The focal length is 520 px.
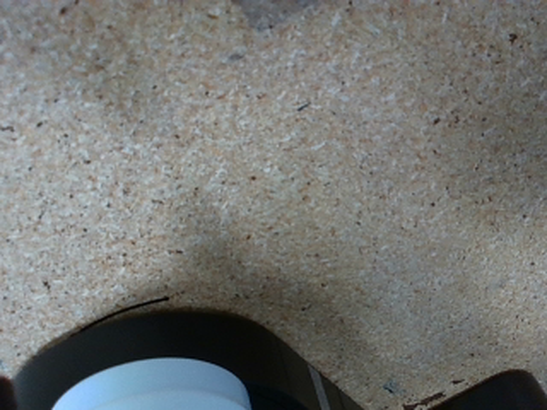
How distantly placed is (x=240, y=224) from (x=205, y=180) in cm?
2.1

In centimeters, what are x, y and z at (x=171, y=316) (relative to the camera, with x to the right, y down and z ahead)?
(-3.8, 3.9, 18.3)

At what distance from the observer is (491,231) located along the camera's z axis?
0.20 metres

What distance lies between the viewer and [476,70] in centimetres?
15.5

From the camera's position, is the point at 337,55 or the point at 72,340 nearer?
the point at 337,55

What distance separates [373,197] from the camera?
0.18 meters

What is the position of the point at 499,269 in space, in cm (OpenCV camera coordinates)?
(8.9, 2.7, 21.6)

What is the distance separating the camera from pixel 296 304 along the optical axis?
0.662ft

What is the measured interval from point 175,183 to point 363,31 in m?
0.07

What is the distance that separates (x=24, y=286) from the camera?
0.545ft

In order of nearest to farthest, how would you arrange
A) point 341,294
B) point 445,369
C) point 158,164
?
point 158,164
point 341,294
point 445,369

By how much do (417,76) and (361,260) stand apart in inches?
2.86

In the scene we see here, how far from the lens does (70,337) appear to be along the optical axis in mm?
180

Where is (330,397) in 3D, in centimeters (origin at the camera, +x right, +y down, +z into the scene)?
(2.1, 8.2, 22.4)

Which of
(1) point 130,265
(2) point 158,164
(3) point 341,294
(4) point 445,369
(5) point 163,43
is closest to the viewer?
(5) point 163,43

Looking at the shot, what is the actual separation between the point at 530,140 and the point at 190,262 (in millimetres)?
121

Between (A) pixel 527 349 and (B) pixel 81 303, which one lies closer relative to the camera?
(B) pixel 81 303

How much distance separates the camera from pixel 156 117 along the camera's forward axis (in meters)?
0.14

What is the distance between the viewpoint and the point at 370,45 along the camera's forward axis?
14.2 centimetres

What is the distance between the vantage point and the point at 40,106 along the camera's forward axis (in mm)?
132

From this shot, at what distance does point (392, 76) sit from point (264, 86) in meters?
0.04

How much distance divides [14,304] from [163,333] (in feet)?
0.16
